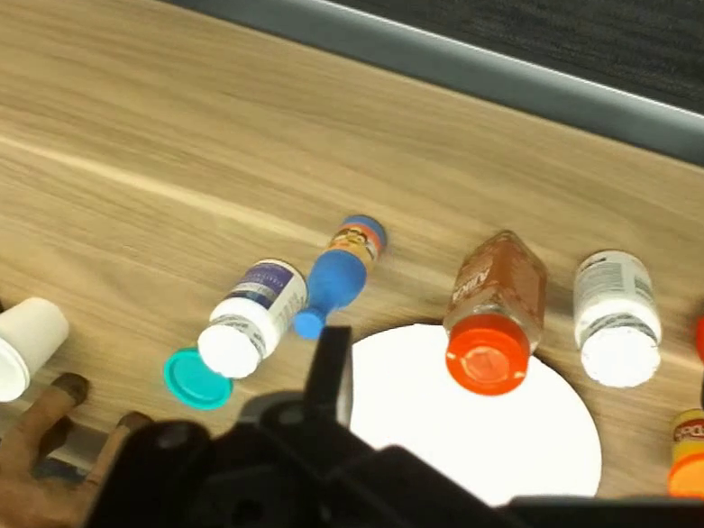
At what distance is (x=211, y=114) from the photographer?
437mm

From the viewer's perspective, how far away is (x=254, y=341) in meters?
0.411

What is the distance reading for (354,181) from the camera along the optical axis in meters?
0.429

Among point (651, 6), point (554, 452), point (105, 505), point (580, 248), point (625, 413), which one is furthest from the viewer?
point (651, 6)

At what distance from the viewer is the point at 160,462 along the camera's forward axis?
0.103m

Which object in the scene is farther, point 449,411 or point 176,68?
point 449,411

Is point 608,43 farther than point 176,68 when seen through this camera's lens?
Yes

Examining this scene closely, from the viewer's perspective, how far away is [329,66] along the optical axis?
15.68 inches

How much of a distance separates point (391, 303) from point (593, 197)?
6.15 inches

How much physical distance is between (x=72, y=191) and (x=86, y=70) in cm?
9.5

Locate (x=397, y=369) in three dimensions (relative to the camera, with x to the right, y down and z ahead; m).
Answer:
(0.034, 0.079, 0.489)

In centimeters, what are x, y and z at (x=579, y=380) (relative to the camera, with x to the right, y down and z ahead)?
(15.9, 8.2, 45.0)

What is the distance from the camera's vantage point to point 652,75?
131.5cm

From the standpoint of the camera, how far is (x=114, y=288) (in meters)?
0.534

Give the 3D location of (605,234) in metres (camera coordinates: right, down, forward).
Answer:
(0.156, -0.018, 0.395)

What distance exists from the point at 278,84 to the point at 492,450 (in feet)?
1.015

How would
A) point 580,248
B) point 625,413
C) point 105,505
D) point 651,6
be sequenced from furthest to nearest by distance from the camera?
point 651,6
point 625,413
point 580,248
point 105,505

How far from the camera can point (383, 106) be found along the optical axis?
1.311 feet

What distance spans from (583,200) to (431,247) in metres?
0.102

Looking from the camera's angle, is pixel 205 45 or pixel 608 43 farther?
pixel 608 43

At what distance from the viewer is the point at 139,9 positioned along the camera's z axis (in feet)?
1.369

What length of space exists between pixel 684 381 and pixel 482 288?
0.577 ft

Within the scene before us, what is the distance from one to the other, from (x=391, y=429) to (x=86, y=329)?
0.264 meters
